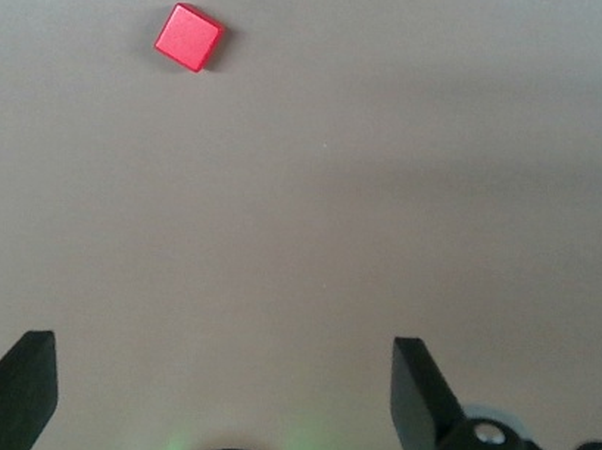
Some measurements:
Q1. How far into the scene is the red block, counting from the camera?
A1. 0.541 meters

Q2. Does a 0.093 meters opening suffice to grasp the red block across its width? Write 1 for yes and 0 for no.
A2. 1

